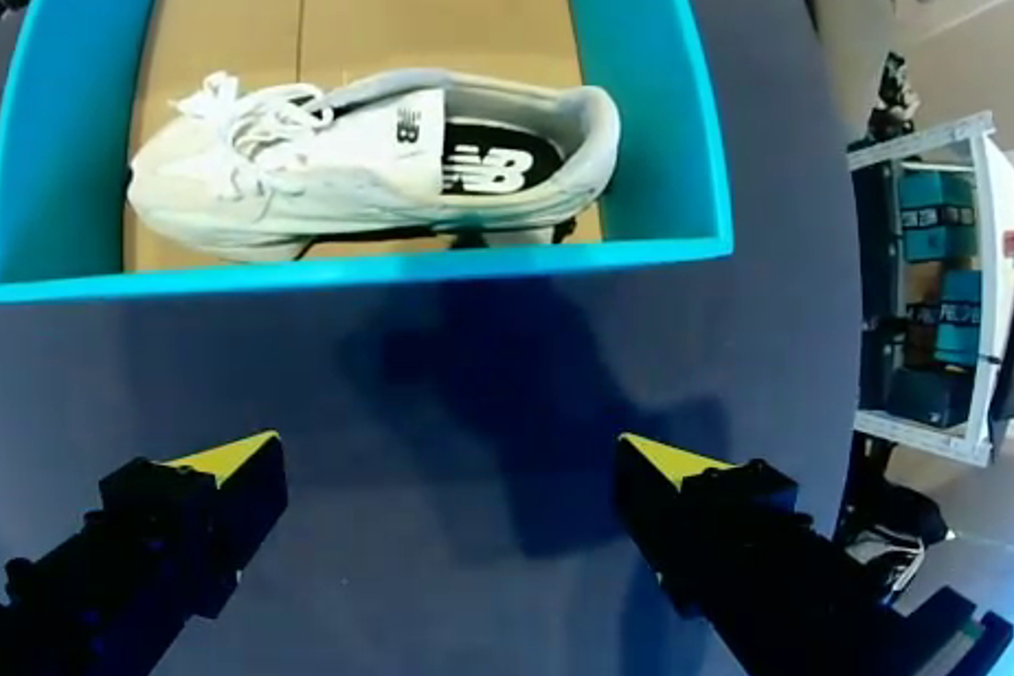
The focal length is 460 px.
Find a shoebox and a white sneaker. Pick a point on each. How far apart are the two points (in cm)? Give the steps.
Shoebox: at (60, 216), depth ≈ 21.2 cm
White sneaker: at (398, 152), depth ≈ 20.1 cm
Difference across the image ≈ 22.2 cm
Depth difference = 21.2 - 20.1 = 1.1 cm
Distance = √(difference across the image² + depth difference²) = √(22.2² + 1.1²) = 22.2 cm
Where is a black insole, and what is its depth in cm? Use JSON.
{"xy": [490, 161], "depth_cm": 26.3}
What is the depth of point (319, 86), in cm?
30.1
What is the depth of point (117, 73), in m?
0.26
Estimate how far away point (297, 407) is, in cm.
29.7
